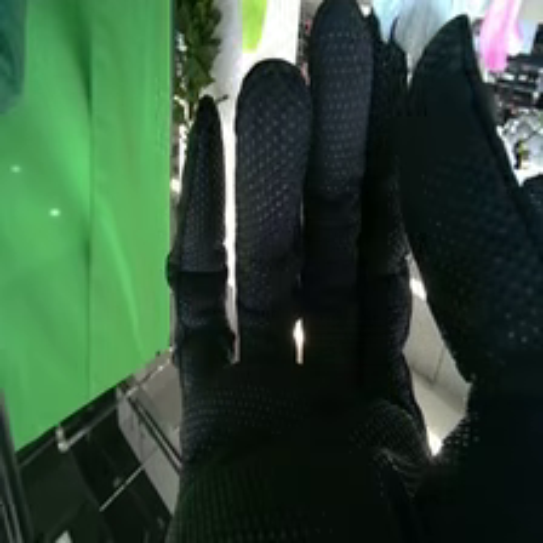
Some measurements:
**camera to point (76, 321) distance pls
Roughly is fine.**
Roughly 46 inches

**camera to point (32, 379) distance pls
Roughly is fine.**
Roughly 45 inches

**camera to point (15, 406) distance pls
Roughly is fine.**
Roughly 44 inches

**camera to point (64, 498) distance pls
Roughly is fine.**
Roughly 88 inches

